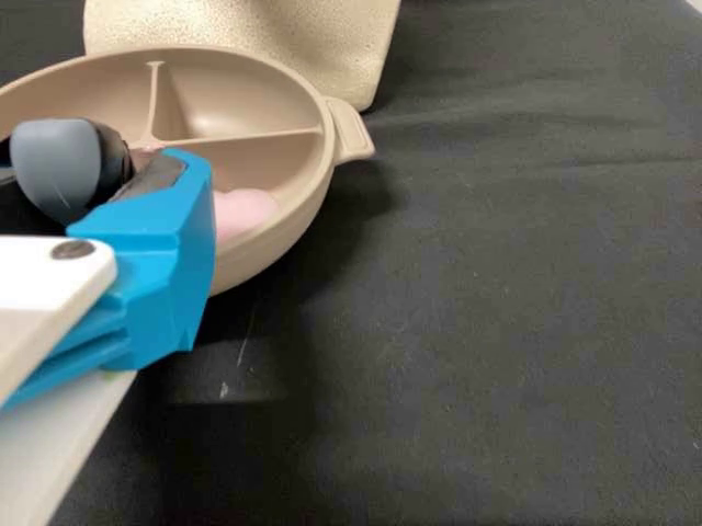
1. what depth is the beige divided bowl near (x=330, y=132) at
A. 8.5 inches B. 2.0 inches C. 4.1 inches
A.
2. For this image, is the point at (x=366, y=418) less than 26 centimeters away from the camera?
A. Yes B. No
A.
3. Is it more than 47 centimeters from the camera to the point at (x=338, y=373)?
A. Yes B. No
B.
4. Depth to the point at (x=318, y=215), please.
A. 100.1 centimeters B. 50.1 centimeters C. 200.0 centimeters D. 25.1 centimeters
D.
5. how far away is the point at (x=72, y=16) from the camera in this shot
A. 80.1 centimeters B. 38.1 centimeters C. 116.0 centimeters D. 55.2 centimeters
B.
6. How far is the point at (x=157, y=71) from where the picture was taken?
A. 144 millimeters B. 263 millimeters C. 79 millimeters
B.
